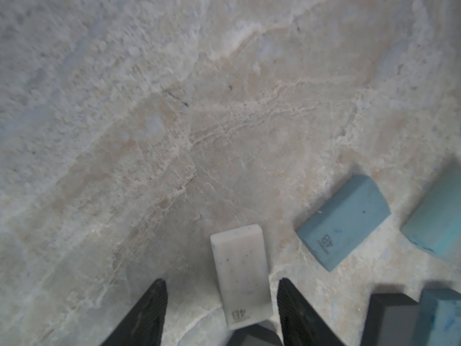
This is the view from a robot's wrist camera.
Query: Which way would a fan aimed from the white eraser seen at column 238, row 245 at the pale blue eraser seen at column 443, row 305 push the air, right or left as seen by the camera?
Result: Right
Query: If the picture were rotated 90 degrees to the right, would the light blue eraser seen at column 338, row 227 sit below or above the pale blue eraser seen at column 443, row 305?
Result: Above
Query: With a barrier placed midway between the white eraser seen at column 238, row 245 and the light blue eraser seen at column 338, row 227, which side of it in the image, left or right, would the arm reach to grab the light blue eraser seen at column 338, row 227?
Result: Right
